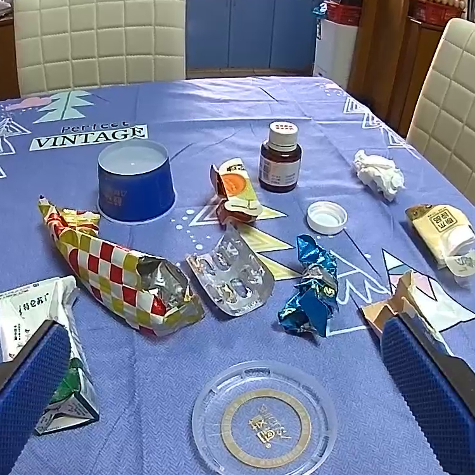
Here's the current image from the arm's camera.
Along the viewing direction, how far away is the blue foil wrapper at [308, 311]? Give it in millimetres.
267 mm.
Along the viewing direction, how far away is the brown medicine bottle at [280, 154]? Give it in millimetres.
401 mm.
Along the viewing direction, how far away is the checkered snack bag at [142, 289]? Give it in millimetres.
258 mm.
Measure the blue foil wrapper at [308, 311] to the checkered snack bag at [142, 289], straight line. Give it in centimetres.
11.7 cm.
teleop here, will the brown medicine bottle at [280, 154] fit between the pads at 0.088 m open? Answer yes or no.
Yes.
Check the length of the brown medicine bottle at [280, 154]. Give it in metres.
0.077 m.
